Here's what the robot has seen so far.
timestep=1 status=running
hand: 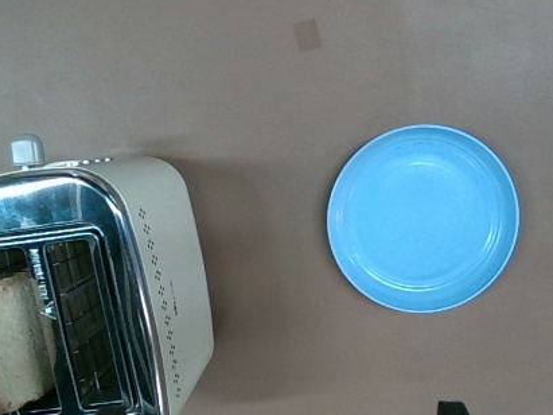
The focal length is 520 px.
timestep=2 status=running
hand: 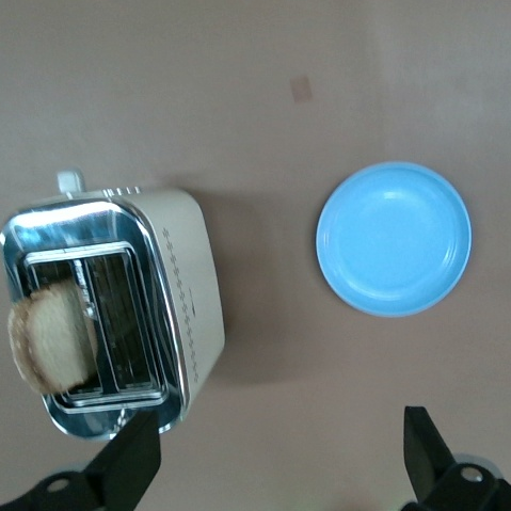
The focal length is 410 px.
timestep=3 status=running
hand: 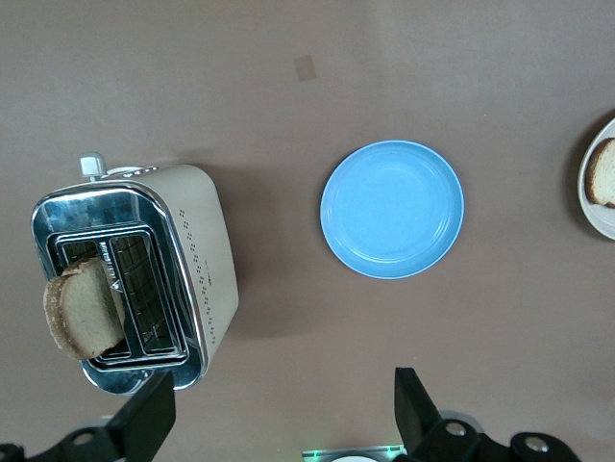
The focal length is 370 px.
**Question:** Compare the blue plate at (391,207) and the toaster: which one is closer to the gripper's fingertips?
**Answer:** toaster

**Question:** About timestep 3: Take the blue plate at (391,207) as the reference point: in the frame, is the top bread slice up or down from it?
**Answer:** down

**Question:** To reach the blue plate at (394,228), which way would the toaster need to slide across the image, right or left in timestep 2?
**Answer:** right

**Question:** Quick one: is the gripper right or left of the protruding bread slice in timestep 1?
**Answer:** right

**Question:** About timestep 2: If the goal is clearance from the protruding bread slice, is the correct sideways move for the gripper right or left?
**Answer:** right

